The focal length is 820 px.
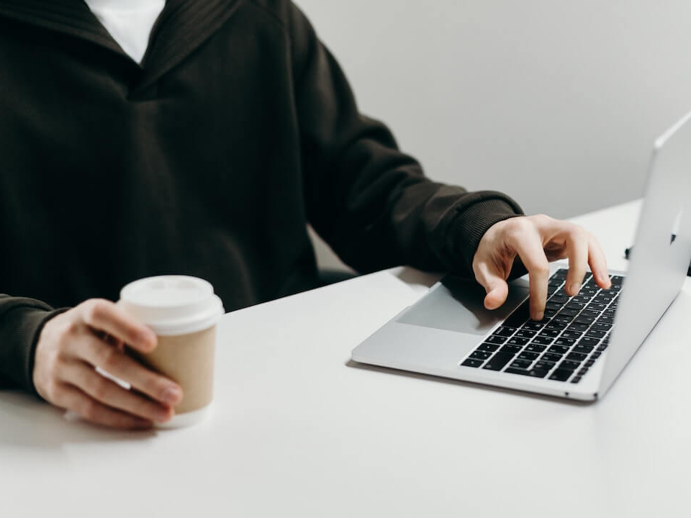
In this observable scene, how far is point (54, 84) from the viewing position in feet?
3.52

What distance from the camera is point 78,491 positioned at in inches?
22.6

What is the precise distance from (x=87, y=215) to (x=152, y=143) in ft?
0.44

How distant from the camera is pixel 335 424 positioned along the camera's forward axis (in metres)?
0.66

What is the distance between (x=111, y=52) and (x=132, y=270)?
30 cm

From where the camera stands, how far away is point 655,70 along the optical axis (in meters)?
1.39

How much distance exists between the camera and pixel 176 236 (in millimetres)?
1185

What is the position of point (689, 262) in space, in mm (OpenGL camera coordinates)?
(424, -5, -990)

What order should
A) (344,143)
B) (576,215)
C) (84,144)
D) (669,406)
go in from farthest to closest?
(576,215)
(344,143)
(84,144)
(669,406)

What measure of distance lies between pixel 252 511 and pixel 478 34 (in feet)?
4.27

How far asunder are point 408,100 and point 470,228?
2.99ft

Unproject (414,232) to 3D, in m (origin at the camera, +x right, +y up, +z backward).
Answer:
(0.09, 0.04, -1.06)

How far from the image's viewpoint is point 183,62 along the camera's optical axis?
1167mm

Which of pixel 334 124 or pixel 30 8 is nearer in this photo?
pixel 30 8

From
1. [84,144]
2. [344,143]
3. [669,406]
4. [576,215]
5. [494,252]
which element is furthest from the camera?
[576,215]

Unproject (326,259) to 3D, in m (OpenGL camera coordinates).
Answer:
(-0.05, 0.00, -1.99)

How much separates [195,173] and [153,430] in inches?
24.3

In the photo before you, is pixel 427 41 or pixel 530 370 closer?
pixel 530 370

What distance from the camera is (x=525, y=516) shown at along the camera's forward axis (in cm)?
54

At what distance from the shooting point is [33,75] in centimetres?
106

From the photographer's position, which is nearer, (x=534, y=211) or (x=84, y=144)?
(x=84, y=144)

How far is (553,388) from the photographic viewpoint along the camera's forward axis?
0.69 meters

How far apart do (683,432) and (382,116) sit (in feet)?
4.36
